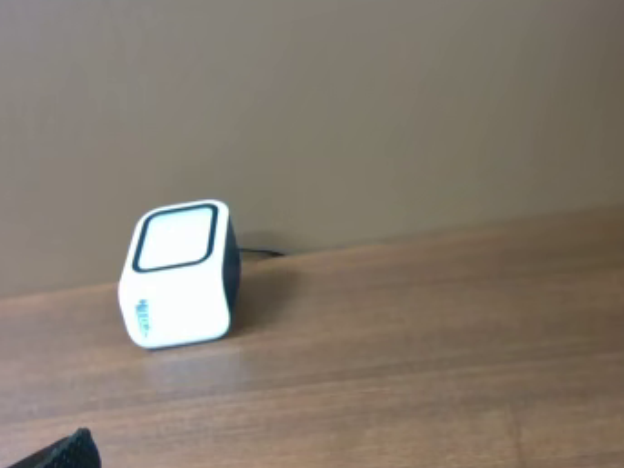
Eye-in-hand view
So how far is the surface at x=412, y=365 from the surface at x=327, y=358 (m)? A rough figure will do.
0.07m
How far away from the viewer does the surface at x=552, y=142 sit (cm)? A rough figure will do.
58cm
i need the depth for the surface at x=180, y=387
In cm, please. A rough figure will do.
46cm
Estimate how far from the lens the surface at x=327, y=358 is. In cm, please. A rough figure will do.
45cm
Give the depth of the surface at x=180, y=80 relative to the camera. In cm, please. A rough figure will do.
59cm
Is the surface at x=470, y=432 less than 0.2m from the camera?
no
